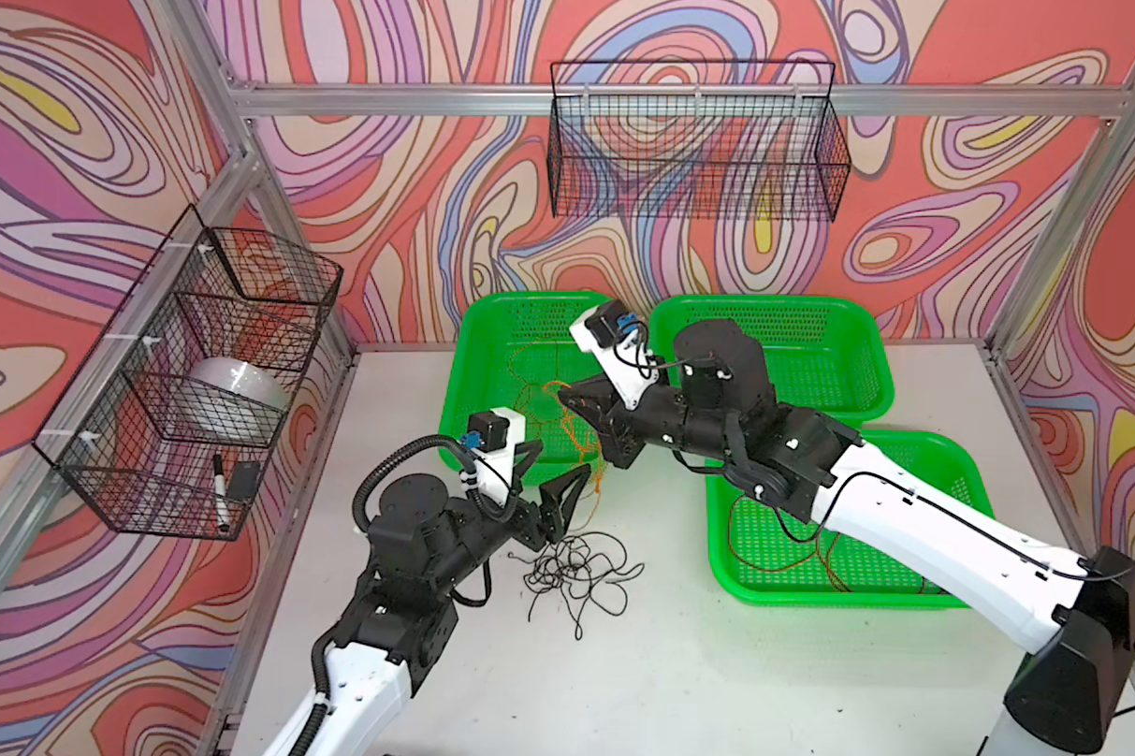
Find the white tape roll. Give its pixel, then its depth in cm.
(248, 396), 71.5 cm
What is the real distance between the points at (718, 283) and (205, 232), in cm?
75.2
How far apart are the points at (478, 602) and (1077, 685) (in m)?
0.488
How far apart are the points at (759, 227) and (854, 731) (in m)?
0.749
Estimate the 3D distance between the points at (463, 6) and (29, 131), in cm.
48.1
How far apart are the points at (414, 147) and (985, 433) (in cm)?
99.5
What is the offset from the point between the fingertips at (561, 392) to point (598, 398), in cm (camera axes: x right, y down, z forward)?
4.1, 0.7, -6.1
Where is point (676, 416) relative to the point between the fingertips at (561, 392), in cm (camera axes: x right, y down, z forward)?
11.2, 2.4, -9.5
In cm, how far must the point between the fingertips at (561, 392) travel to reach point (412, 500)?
18.9
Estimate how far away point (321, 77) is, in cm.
91.9
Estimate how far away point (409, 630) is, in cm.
56.2
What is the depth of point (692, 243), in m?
1.140
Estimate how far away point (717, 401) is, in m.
0.553
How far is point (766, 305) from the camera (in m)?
1.192
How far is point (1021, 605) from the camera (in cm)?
45.6
